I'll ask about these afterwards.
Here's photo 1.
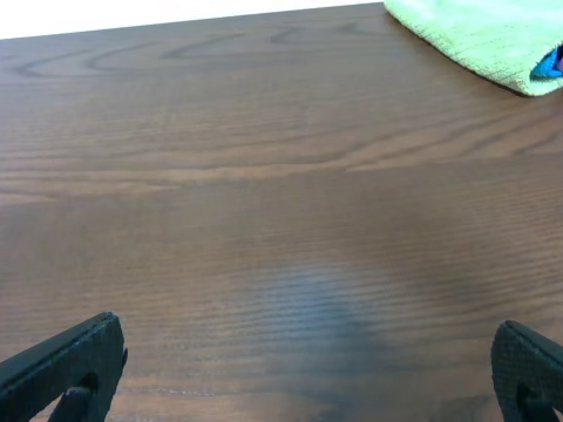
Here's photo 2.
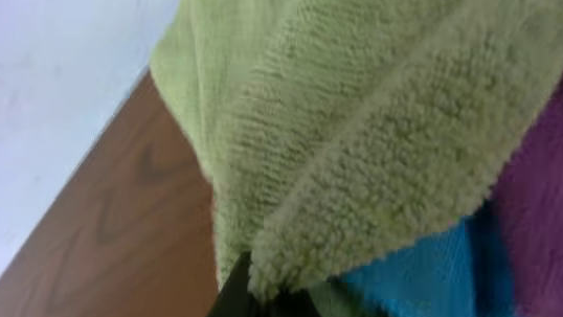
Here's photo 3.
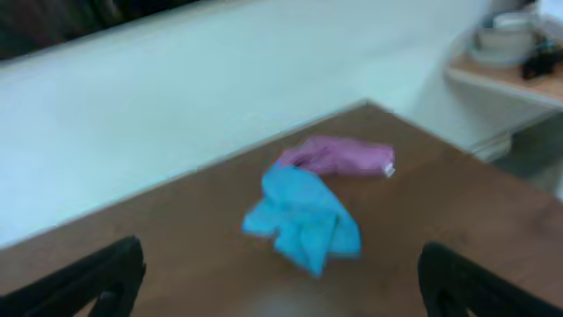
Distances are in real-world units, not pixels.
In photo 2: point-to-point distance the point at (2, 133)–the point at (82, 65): 110 mm
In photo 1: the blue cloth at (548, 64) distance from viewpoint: 341 mm
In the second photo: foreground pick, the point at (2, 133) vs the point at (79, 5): the point at (79, 5)
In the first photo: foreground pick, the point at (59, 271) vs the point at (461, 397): the point at (461, 397)
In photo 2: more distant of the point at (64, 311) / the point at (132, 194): the point at (64, 311)
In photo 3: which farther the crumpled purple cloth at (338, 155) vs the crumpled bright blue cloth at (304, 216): the crumpled purple cloth
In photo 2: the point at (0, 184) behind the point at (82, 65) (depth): 77 mm
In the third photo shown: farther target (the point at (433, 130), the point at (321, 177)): the point at (433, 130)
